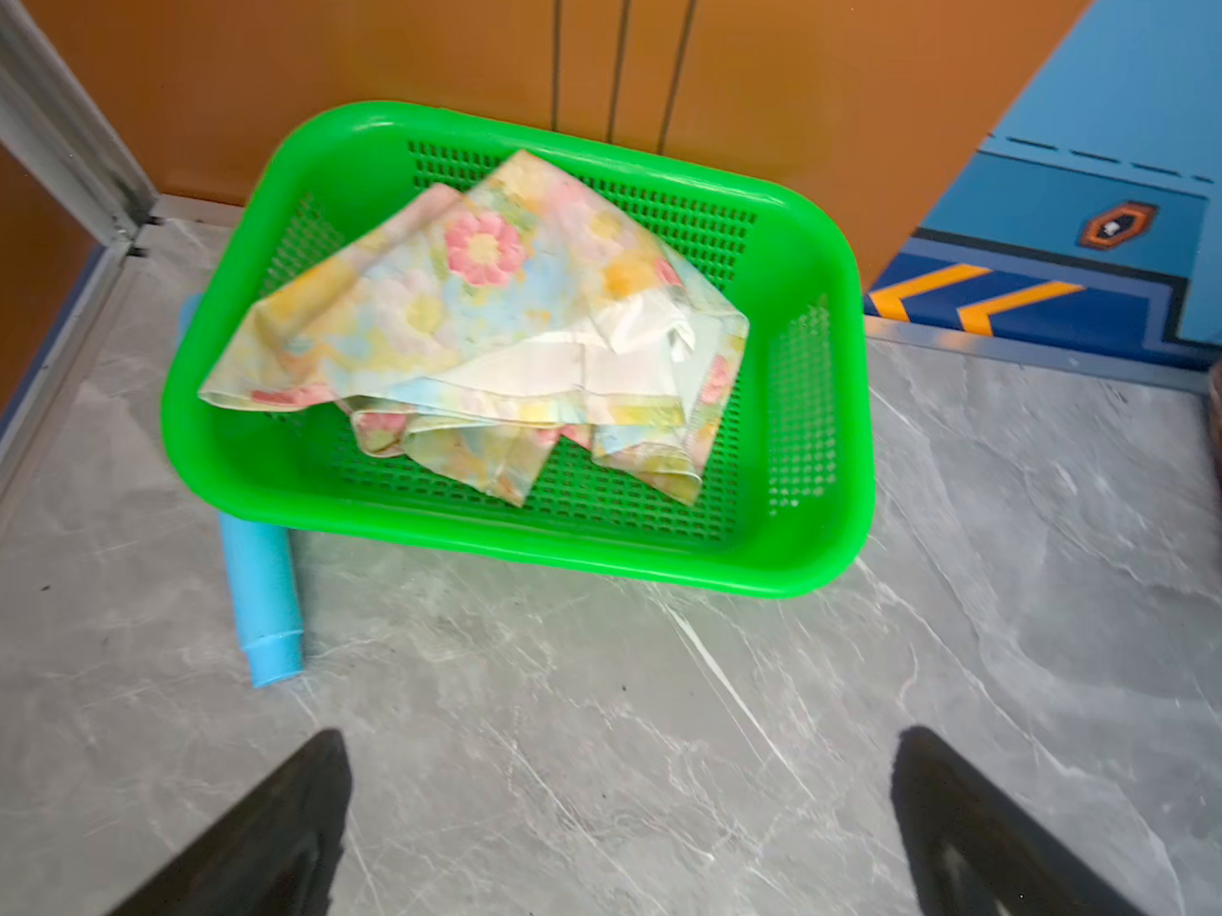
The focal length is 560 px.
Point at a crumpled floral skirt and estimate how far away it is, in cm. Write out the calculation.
Position in the image: (485, 321)
Opposite edges: (322, 262), (728, 397)
Size in the image = √((728 − 322)² + (397 − 262)²) = 428 px
Physical size ≈ 27.9 cm
Depth = focal length × physical size / size in the image = 560 × 27.9 / 428 = 36.5 cm
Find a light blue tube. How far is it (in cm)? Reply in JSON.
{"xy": [263, 599], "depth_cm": 31.1}
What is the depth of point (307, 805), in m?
0.08
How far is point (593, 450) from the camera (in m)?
0.38
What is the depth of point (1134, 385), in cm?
50.0
